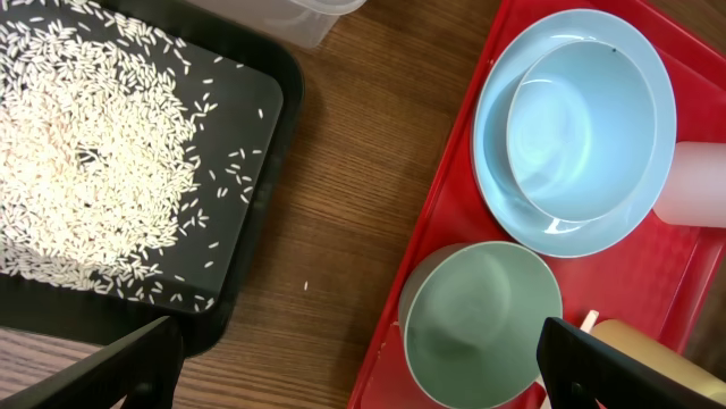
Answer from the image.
Q1. How big is the sideways gap from the hand to the green bowl at (480, 295), and which way? Give it in centimetres. Use a full sentence.
A1. The lateral move that lines the hand up with the green bowl at (480, 295) is 9.3 centimetres to the right.

Q2. My fingers vs the black tray at (79, 316): how far apart, left to right? Give it in centimetres. Use a full sentence.
A2. Seen from the wrist camera, the black tray at (79, 316) is offset from the fingertips by 16.3 centimetres to the left.

Q3. Work out how far the gripper fingertips are from the red tray at (641, 282). Give it in centimetres. Use a full sentence.
A3. The gap from the gripper tips to the red tray at (641, 282) is around 35.5 centimetres.

Q4. how far in front of the tool tip is the black tray at (79, 316), along the approach
Give it in centimetres. Use a full sentence.
A4. For the fingertips to be even with the black tray at (79, 316), the arm must advance 9.0 centimetres.

Q5. By how much should the gripper move forward to bring its tips level with the green bowl at (480, 295)? Give it in centimetres. Use a full sentence.
A5. Projected onto the approach axis, the distance from the fingertips to the green bowl at (480, 295) comes to 16.1 centimetres.

